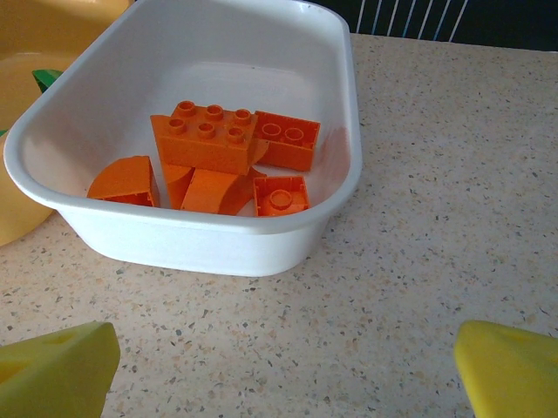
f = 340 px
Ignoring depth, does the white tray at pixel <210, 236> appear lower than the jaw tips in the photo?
No.
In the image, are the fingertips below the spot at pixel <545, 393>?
No.
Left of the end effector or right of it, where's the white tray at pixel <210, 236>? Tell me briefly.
Left.
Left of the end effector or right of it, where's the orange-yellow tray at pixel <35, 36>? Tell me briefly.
Left.
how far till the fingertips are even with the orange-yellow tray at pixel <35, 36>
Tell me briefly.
27.3 cm.
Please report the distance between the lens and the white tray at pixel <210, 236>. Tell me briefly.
Roughly 13.9 cm from the viewpoint.
